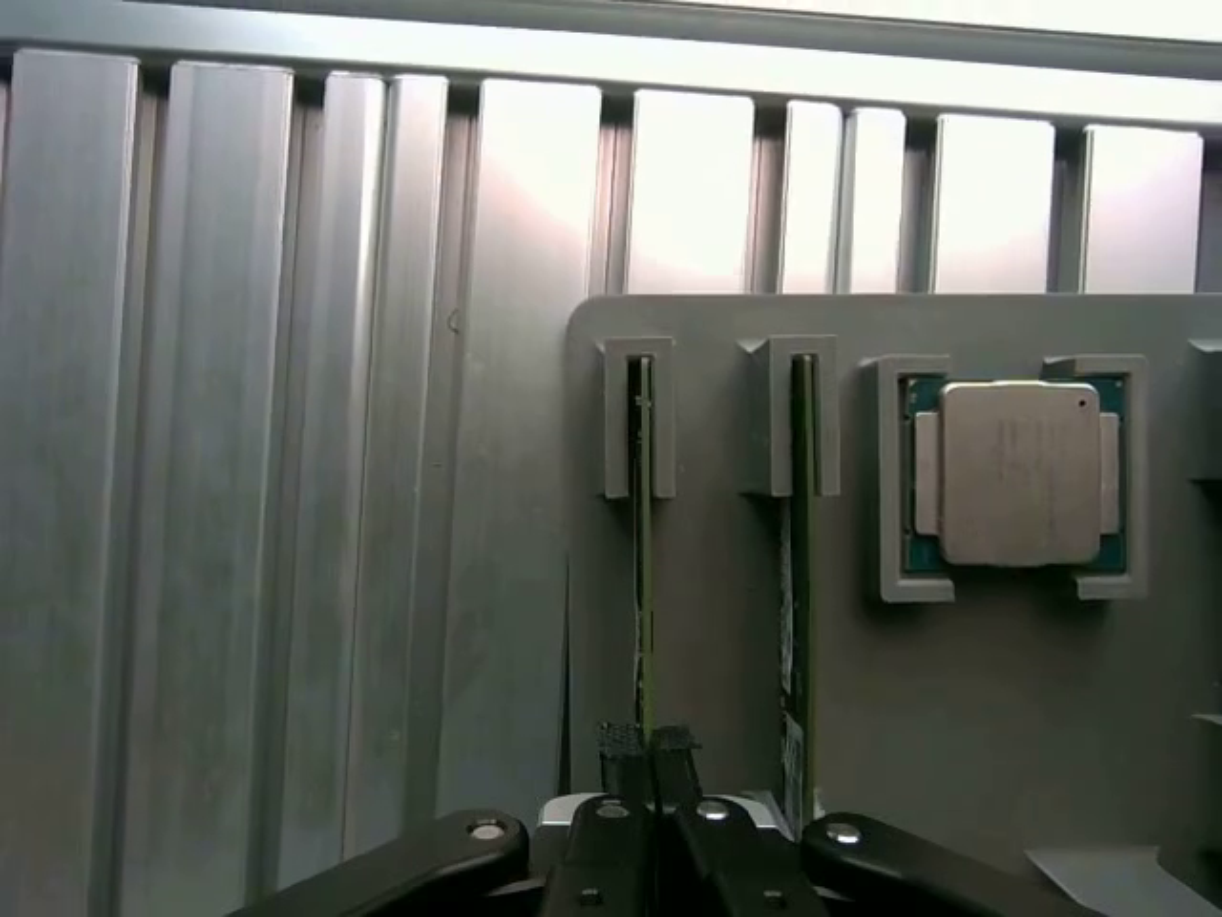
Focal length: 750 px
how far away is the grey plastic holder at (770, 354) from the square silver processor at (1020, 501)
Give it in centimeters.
approximately 6.7cm
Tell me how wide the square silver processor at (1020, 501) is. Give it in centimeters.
approximately 3.8cm
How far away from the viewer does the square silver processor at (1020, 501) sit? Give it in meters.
approximately 0.171m
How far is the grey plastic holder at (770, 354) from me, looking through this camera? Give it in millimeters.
approximately 165mm
